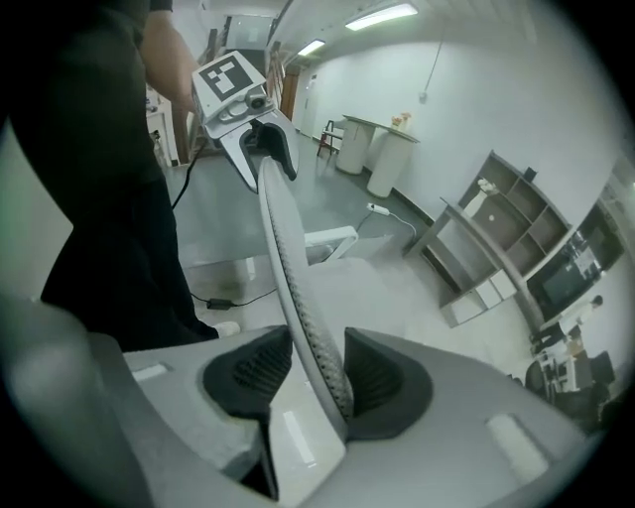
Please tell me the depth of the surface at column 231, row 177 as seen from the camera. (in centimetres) Approx. 131.2 centimetres
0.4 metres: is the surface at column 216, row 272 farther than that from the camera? Yep
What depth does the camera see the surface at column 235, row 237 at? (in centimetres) Approx. 85.7 centimetres
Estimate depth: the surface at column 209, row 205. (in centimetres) Approx. 98.9 centimetres
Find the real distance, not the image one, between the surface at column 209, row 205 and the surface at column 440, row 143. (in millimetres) Approx. 2313 millimetres
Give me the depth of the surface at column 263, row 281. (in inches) Approx. 40.5 inches
